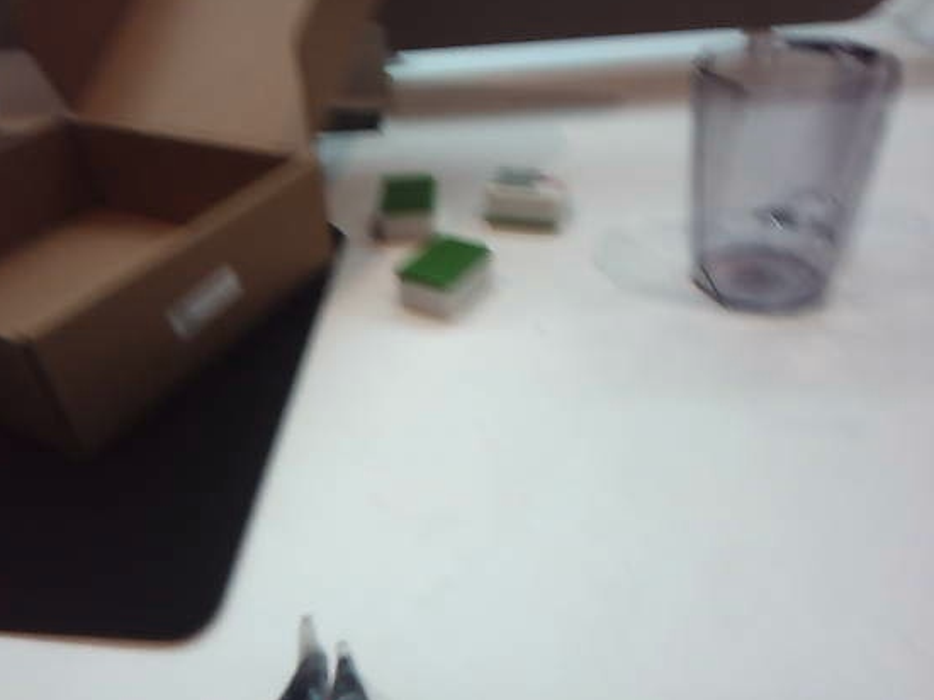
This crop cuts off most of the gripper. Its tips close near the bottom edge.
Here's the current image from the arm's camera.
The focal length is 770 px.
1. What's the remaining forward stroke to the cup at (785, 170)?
Roughly 0.256 metres.
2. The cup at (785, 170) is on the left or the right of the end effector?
Right, no doubt.
